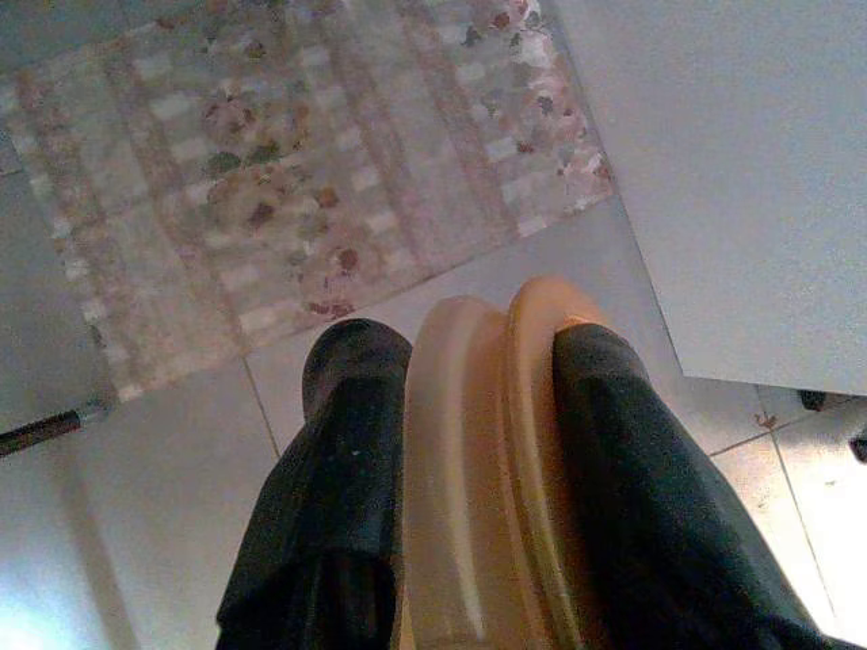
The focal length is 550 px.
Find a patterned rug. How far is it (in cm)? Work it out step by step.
Location: (251, 169)
Edges: (56, 241), (557, 49)
Size in pixels = sqrt((557 - 56)**2 + (241 - 49)**2) = 537 px
True size ~ 63.0 cm
Depth = focal length * true size / size in pixels = 550 * 63.0 / 537 = 64.5 cm
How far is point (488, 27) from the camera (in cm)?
66.6
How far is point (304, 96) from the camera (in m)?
0.64
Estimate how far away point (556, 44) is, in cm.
67.4
